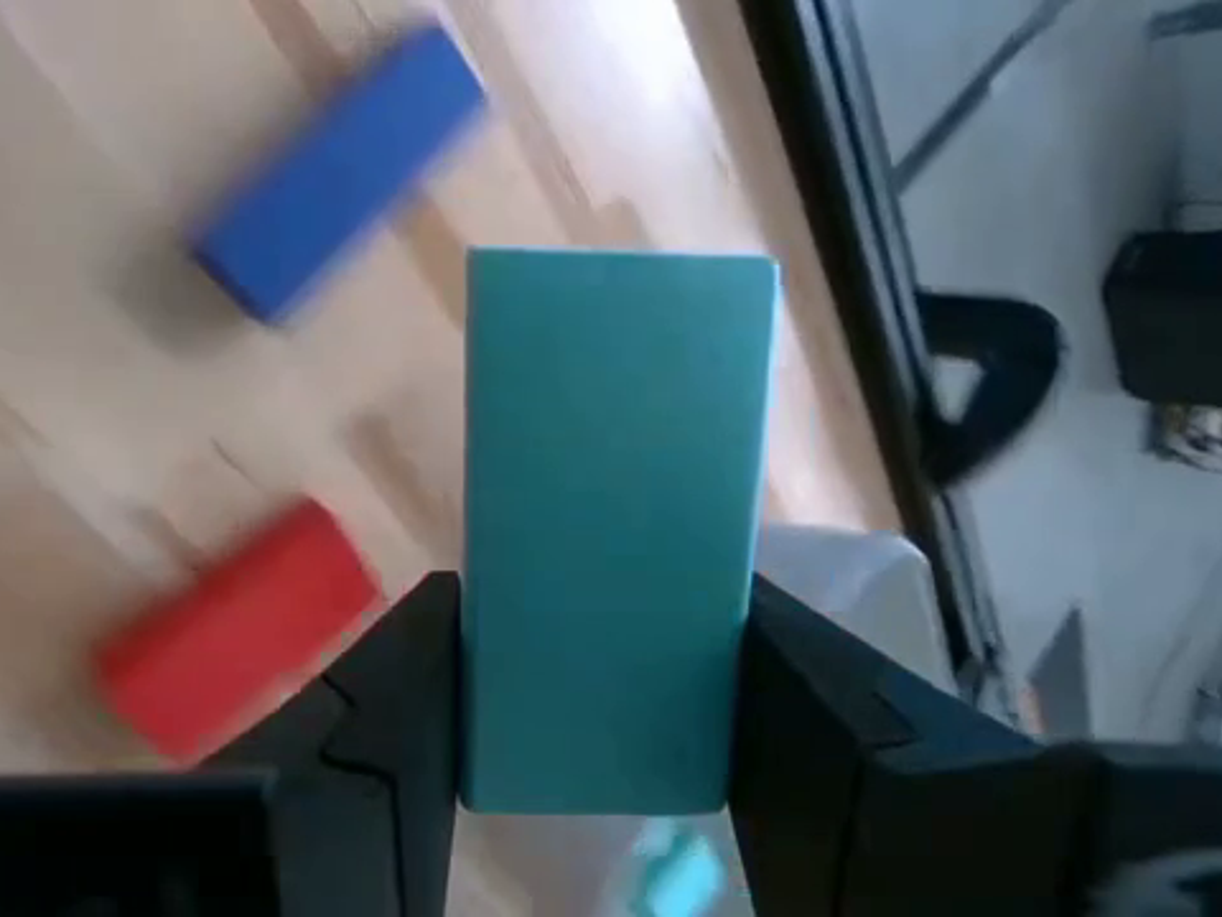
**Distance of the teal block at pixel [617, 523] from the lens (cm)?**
Roughly 8.3 cm

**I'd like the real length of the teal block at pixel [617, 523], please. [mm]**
Roughly 59 mm

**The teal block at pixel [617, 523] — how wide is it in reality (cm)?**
Roughly 2.9 cm

